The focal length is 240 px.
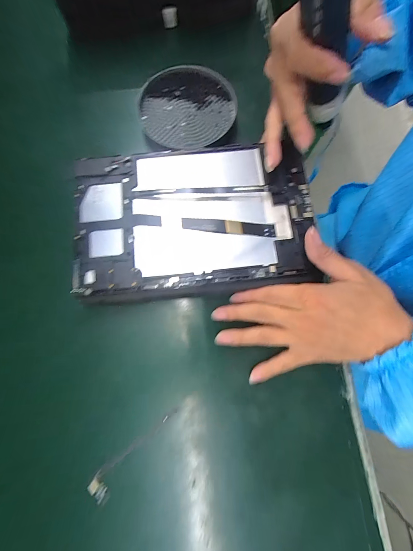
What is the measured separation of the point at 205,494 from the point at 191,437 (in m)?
0.05

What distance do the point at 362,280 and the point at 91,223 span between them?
258 mm

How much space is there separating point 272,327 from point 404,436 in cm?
12.2

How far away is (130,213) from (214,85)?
19.6 cm

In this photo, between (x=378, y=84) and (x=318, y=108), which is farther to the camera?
(x=378, y=84)

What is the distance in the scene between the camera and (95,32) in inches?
12.22

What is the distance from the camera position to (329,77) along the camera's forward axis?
0.18m

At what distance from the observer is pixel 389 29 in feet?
0.54

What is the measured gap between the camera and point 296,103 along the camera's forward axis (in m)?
0.20

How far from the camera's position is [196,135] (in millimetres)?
290

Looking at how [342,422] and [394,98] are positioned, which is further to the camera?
[394,98]

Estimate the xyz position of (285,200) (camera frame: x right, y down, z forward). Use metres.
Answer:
(0.081, -0.077, 0.248)

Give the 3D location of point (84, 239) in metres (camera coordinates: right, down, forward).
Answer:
(-0.122, -0.036, 0.242)

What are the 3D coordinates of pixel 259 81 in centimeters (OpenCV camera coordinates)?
(7.1, -25.9, 32.3)

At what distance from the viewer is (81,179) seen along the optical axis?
10.03 inches

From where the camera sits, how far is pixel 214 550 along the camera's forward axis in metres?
0.21

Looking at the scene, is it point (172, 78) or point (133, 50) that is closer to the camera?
point (172, 78)

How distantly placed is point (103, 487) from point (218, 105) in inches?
16.62

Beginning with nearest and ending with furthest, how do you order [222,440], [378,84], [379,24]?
[379,24], [222,440], [378,84]

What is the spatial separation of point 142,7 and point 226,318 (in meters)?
0.39

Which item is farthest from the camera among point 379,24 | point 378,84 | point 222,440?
point 378,84

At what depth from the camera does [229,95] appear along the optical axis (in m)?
0.29

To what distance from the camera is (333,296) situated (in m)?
0.20
